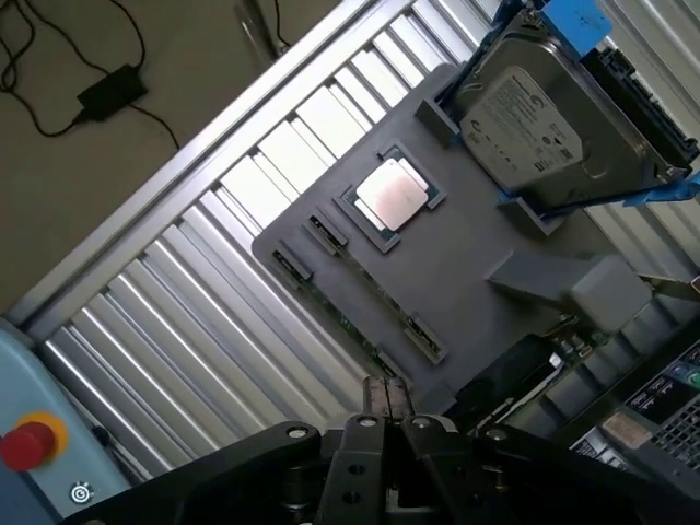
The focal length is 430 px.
Once the image is turned upside down by a half-turn rotation, is the square silver processor chip at x=392, y=194 on the right or left of the red button at x=27, y=445? Format: JSON
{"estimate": "left"}

Someone meant to say 'the right one' of the square silver processor chip at x=392, y=194 and the red button at x=27, y=445, as the camera sees them, but said 'the left one' by mistake. Which did they intend, the square silver processor chip at x=392, y=194 or the red button at x=27, y=445? Format: JSON
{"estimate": "the square silver processor chip"}

